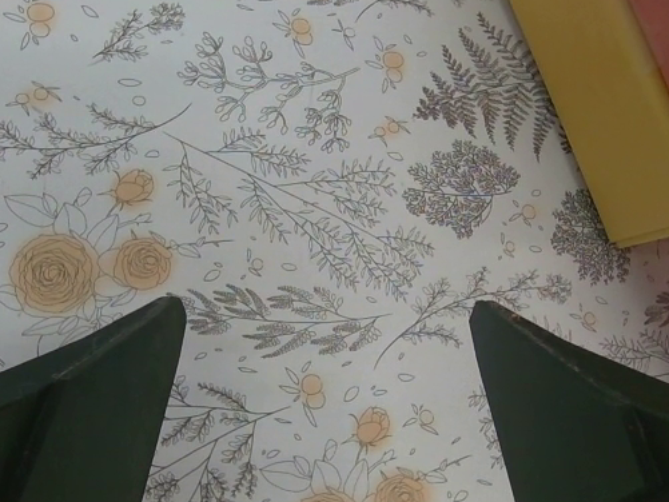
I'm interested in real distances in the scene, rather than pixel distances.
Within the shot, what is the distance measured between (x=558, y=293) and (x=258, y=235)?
0.583 feet

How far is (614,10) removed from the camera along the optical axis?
0.255 metres

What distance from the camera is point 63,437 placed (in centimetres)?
8.5

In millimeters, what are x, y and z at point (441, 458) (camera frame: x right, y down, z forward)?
(56, 109, 274)

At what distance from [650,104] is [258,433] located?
0.250 m

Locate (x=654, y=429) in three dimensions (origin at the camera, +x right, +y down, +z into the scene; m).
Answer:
(0.041, 0.023, 0.067)

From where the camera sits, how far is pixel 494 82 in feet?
1.069

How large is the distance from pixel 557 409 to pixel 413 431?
0.620 feet

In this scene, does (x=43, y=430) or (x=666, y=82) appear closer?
(x=43, y=430)

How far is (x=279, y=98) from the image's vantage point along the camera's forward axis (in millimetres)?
293

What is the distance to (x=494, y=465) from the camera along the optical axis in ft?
0.916

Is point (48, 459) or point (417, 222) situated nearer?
point (48, 459)

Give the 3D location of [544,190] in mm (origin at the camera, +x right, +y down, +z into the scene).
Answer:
(128, -37, 319)

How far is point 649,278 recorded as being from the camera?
32.3 cm

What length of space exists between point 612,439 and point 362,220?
0.716 ft

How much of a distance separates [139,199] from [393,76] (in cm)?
16.1

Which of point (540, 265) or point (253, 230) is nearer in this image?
point (253, 230)

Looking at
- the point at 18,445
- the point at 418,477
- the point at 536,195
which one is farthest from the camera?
the point at 536,195

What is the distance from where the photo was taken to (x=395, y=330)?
28.2cm

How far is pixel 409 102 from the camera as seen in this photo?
310 mm

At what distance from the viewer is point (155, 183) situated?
269mm

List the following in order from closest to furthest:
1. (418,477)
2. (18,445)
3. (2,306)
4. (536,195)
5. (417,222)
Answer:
1. (18,445)
2. (2,306)
3. (418,477)
4. (417,222)
5. (536,195)

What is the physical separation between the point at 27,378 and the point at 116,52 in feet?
0.780
